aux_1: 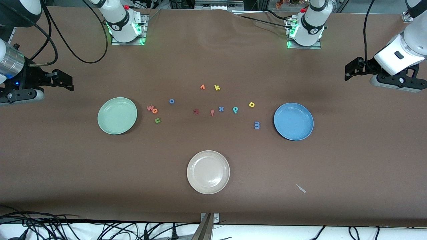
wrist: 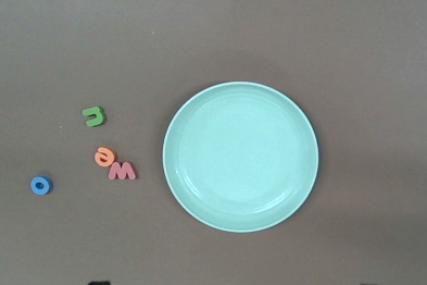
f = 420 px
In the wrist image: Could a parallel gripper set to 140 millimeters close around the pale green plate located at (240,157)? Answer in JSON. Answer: {"answer": false}
